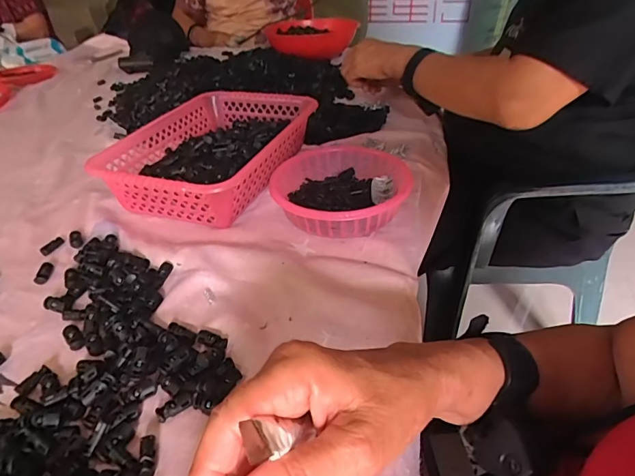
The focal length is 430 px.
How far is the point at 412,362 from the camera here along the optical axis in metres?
0.24

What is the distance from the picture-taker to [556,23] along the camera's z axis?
54.1 centimetres

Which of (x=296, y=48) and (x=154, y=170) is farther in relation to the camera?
(x=296, y=48)

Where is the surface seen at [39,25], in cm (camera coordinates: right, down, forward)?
(-88.9, -67.9, 138.8)

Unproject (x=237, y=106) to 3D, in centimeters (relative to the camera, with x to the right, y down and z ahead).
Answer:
(-13.3, -21.9, 72.1)

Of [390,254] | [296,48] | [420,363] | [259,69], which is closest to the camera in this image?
[420,363]

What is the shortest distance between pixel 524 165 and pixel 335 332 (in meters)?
0.40

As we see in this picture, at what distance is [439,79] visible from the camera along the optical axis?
0.62 meters

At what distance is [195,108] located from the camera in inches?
27.72

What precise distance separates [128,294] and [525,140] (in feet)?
1.82

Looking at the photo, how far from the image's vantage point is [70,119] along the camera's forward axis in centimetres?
85.9

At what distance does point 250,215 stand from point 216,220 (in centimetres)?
4.9

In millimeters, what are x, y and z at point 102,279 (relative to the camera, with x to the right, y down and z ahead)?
(-224, 43, 453)

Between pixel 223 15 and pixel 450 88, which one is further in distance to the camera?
pixel 223 15

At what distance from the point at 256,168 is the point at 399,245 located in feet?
0.65

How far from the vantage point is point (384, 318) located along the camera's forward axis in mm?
409

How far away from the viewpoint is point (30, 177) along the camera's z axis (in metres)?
0.67

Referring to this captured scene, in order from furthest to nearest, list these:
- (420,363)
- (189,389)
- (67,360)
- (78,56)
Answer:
(78,56) > (67,360) > (189,389) > (420,363)

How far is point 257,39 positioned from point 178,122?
0.74 metres

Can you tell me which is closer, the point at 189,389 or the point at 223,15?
the point at 189,389

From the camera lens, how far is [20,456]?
11.93 inches

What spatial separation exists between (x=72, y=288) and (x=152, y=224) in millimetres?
130

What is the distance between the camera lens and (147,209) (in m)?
0.55
